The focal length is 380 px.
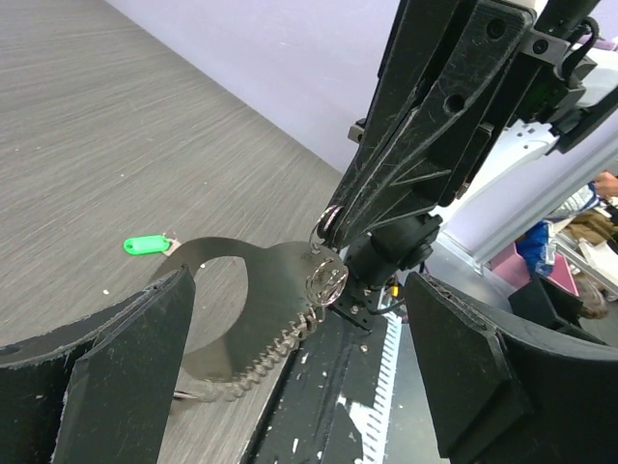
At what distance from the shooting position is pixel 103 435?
3.12 inches

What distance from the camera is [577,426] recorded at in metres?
0.061

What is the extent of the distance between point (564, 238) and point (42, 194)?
4.674ft

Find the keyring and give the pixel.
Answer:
(330,283)

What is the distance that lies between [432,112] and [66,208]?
392 mm

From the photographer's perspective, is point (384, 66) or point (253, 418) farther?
point (253, 418)

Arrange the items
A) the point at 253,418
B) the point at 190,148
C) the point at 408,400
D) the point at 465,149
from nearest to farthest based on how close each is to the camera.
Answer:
the point at 465,149 < the point at 253,418 < the point at 408,400 < the point at 190,148

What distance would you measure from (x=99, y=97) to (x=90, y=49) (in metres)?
0.135

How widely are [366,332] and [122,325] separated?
45.0 centimetres

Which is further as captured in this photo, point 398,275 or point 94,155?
point 398,275

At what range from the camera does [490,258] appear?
831mm

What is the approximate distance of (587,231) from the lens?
4.073ft

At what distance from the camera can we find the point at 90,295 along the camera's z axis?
35.2 cm

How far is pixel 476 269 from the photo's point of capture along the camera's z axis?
81.5 centimetres

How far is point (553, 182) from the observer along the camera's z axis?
0.717m

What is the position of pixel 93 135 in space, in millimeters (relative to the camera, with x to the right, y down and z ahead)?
(-284, -128, 492)

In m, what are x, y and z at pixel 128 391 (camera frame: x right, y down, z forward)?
(-0.044, 0.038, 0.091)

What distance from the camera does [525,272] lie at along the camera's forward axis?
805mm
